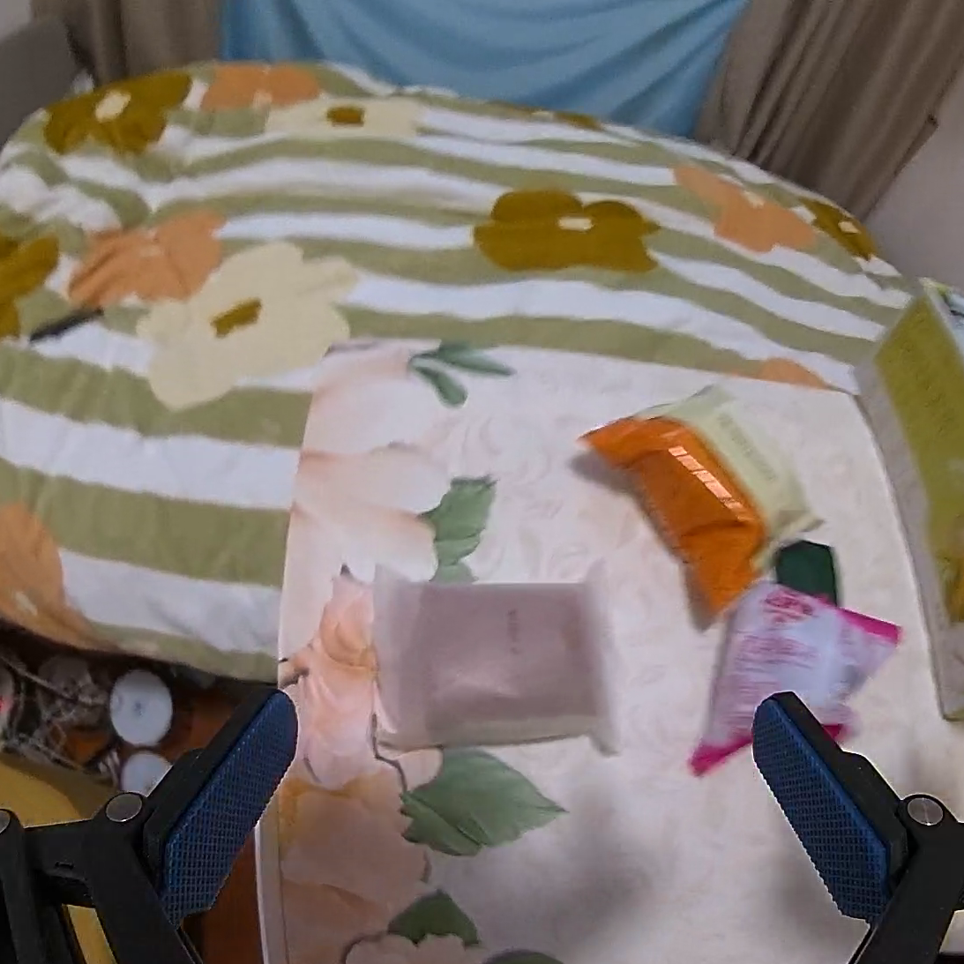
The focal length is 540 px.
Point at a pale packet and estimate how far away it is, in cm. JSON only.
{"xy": [496, 662], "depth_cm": 22.5}
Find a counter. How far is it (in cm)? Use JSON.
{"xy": [660, 883], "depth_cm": 21.0}
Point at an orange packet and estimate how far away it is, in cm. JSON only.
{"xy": [695, 504], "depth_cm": 25.6}
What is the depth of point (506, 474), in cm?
28.5
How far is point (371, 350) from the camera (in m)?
0.310
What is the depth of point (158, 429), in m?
0.456
